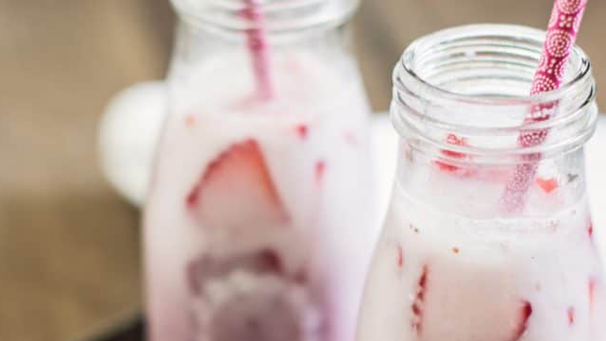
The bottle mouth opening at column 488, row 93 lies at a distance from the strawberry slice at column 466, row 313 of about 54 millimeters.
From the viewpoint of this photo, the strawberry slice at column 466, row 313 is 471 millimeters away.
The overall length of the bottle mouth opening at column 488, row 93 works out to 44 millimeters.
